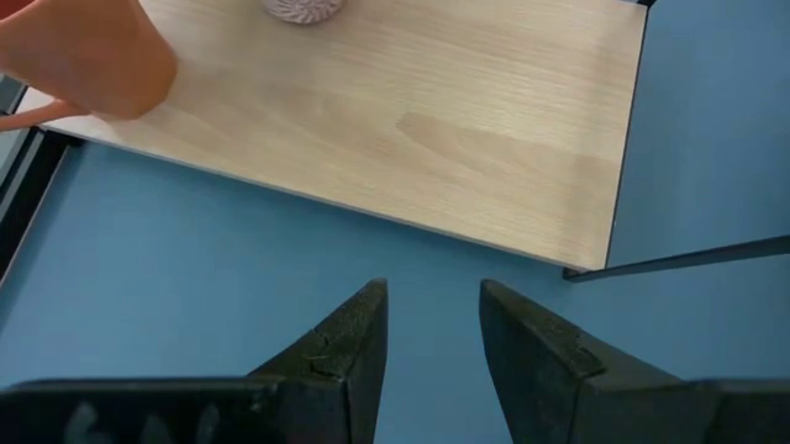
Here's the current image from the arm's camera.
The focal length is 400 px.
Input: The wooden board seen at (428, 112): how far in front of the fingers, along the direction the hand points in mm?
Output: 179
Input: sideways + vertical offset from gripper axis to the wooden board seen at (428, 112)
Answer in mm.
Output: right by 9 / up by 35
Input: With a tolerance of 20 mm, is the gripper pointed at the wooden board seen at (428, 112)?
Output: No.
